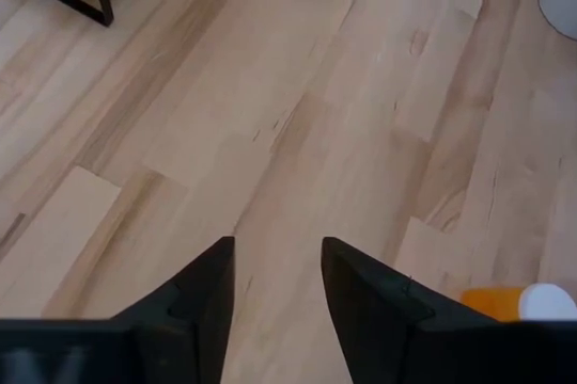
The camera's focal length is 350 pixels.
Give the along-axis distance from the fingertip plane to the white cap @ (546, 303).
In the gripper's forward direction, the gap from the tips to the white cap @ (546, 303) measures 110mm.

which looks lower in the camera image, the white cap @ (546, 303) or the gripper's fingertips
The white cap @ (546, 303) is lower in the camera image.

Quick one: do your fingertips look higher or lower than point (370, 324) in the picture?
The fingertips are higher in the picture.

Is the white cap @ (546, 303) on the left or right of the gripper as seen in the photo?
In the photo, the white cap @ (546, 303) is found to the right of the gripper.

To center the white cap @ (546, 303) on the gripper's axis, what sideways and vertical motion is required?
In the gripper's frame, pointing the fingers straight at the white cap @ (546, 303) calls for a shift of 203mm right and 103mm down.

